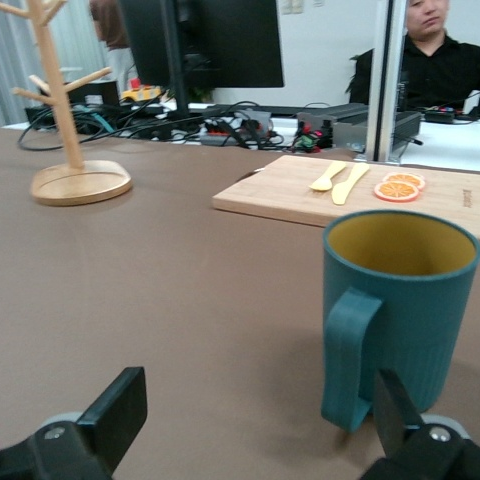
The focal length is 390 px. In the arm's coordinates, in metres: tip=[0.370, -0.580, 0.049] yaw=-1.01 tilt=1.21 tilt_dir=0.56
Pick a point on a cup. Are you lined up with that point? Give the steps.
Cup: pixel (398, 314)
Spot straight below the gripper: (264, 475)
Gap right in the image: about 0.063 m
Gap up in the image: about 0.028 m
Image right, in the arm's axes = (cos(yaw), sin(yaw)) = (cos(-1.01), sin(-1.01)) = (0.532, -0.847)
Image up, in the arm's axes = (-sin(yaw), cos(yaw)) = (0.847, 0.532)
Move = gap right * image right + gap up * image up = 0.063 * (0.532, -0.847) + 0.028 * (0.847, 0.532) = (0.057, -0.038) m
Goal = tip + move = (0.370, -0.580) + (0.057, -0.038) = (0.427, -0.618) m
Distance to move = sqrt(0.057^2 + (-0.038)^2) = 0.069 m
Lined up (within 0.02 m)? 0.069 >= 0.02, so no
